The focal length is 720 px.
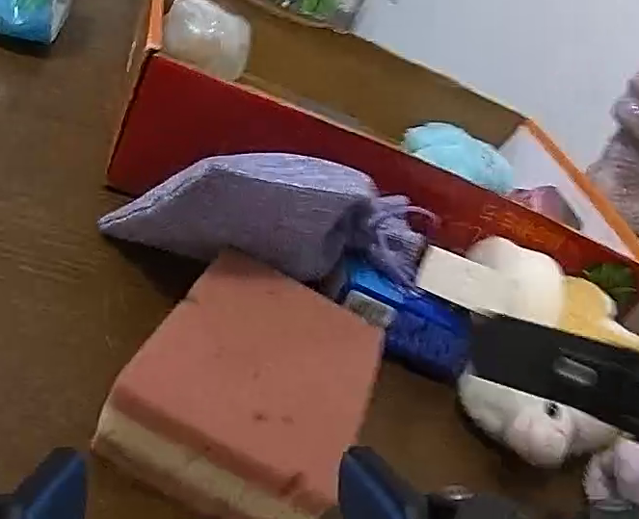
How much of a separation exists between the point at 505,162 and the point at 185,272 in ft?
1.070

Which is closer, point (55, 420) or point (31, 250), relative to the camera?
point (55, 420)

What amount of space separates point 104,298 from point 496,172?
0.346m

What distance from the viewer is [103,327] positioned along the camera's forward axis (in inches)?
9.83

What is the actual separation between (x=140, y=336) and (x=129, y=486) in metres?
0.069

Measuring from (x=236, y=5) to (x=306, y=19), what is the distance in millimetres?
53

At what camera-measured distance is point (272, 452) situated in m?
0.194

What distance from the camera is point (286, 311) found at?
253 mm

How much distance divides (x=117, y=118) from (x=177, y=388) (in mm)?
235

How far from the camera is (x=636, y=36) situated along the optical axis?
1.120 meters

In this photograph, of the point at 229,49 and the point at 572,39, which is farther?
the point at 572,39

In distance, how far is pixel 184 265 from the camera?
11.99 inches

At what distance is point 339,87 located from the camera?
0.548 m

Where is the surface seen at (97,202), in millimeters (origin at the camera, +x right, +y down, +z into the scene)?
(-99, -26, 312)

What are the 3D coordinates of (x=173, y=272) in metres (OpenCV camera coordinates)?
(-0.061, 0.005, 0.297)

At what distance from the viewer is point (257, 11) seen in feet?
1.649

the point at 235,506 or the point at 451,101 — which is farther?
the point at 451,101

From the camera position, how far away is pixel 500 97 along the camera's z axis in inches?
56.39

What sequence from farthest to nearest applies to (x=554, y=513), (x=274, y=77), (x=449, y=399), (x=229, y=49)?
(x=274, y=77), (x=229, y=49), (x=449, y=399), (x=554, y=513)

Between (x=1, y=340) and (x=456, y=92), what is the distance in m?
0.441

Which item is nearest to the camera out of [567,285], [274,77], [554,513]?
[554,513]

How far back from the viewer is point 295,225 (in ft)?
0.892

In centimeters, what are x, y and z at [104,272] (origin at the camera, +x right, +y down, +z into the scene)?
(-8.4, 0.5, 27.5)
